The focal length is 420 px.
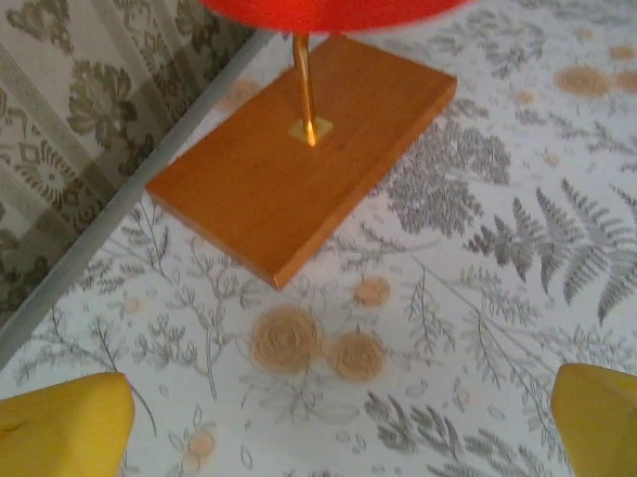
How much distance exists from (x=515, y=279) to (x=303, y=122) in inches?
6.76

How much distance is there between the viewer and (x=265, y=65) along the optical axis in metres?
0.383

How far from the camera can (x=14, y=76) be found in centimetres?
27.6

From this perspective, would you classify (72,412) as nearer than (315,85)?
Yes

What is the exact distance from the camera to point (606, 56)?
0.342 metres

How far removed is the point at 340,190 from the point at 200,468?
17.2 cm

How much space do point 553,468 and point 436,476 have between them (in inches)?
2.10

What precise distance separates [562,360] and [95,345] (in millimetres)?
258

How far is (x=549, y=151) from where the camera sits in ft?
0.954

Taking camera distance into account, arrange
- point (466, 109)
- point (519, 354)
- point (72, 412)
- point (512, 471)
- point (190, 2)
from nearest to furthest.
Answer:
1. point (72, 412)
2. point (512, 471)
3. point (519, 354)
4. point (466, 109)
5. point (190, 2)

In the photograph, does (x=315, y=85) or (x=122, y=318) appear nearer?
(x=122, y=318)

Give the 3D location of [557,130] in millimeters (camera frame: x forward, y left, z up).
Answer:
(301, -175, 80)

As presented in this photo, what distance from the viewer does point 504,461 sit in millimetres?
192

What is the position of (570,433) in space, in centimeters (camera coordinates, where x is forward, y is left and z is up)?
(8.6, -5.3, -4.1)

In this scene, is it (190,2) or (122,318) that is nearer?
(122,318)

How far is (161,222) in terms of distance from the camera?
0.292 m

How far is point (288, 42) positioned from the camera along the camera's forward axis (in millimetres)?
400

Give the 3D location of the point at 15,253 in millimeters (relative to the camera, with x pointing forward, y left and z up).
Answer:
(308, 217, -11)

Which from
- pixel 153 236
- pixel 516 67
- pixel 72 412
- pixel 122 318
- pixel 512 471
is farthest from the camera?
pixel 516 67

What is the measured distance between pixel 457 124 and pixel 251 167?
15.7cm

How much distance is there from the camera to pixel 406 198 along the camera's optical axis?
0.925 ft

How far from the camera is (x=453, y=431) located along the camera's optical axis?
0.661ft

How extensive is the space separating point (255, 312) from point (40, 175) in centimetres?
19.6
